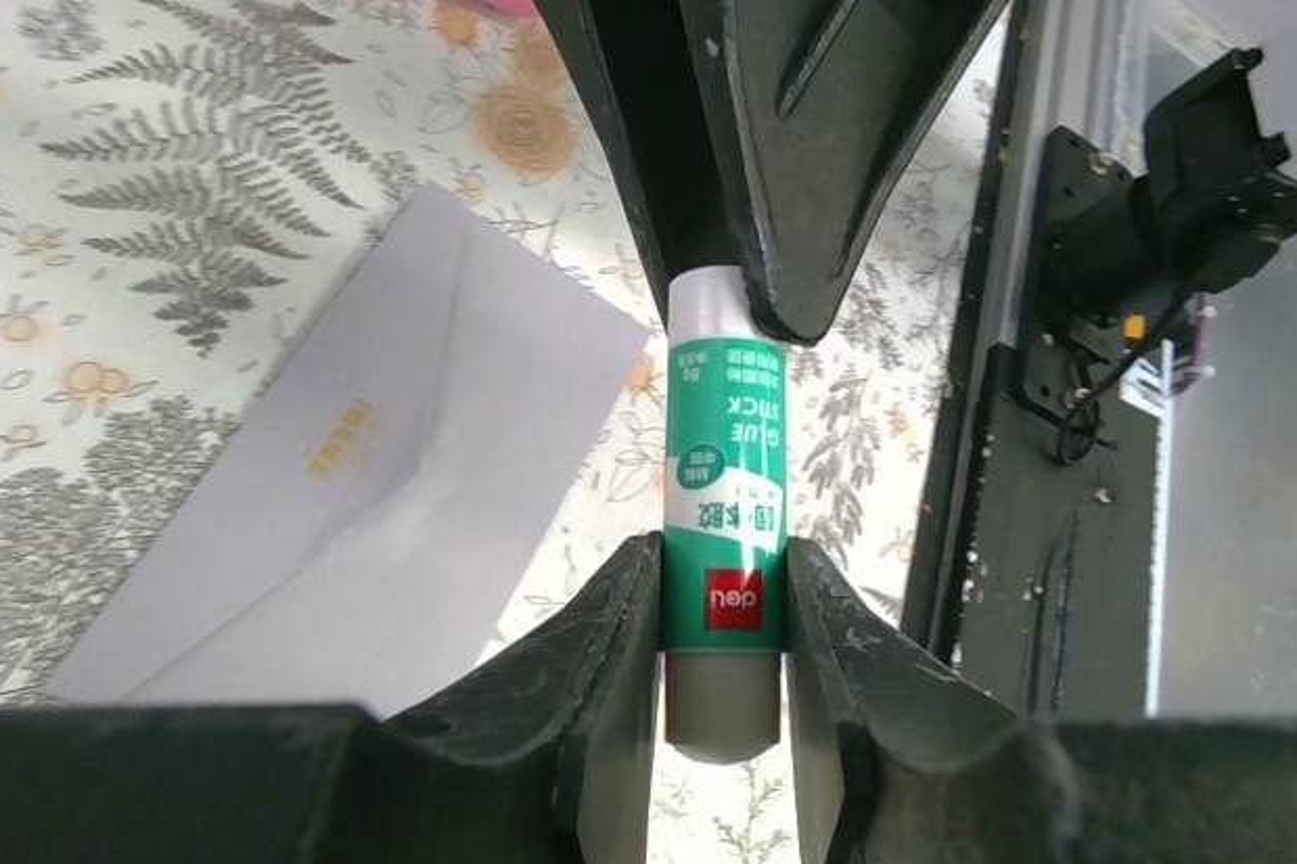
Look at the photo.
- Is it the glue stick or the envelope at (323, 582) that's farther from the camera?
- The envelope.
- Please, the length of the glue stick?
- Approx. 7.5 centimeters.
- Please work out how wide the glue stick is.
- Approx. 1.8 centimeters.
